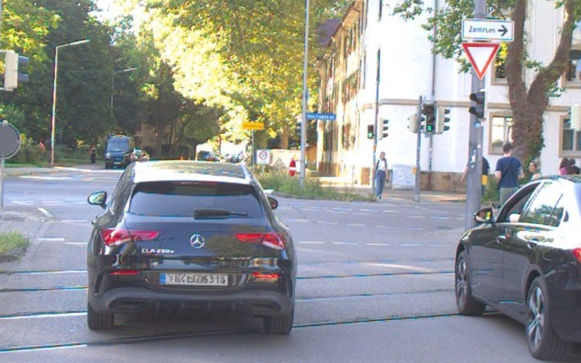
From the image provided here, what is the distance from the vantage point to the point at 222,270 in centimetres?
880

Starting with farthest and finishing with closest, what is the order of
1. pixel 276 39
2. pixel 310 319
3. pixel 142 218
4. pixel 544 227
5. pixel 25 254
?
pixel 276 39 > pixel 25 254 > pixel 310 319 > pixel 544 227 > pixel 142 218

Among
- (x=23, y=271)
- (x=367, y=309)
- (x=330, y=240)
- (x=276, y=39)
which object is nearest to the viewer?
(x=367, y=309)

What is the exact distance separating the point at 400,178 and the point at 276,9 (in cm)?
1115

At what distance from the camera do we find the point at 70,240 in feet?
59.3

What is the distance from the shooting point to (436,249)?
65.1 ft

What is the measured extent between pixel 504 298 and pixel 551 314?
1483 millimetres

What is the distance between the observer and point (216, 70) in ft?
222

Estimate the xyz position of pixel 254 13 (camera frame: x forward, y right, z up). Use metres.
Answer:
(56.56, -1.78, 7.98)

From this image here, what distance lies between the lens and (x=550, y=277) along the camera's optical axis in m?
9.26

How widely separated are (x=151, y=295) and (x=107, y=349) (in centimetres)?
55

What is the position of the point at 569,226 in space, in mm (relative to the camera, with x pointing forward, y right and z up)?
(9083, 2181, -333)

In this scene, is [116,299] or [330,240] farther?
[330,240]

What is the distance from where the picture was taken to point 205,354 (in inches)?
344

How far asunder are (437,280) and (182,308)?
260 inches

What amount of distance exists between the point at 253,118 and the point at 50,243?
4338 centimetres

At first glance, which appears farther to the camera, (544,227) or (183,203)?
(544,227)

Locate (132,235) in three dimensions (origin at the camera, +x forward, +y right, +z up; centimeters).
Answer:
(884, -123, -41)

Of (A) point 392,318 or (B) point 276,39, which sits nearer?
(A) point 392,318

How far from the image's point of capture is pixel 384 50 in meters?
52.8

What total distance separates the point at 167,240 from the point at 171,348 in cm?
86

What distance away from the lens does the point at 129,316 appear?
31.3ft

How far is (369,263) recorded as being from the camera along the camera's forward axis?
16823 millimetres
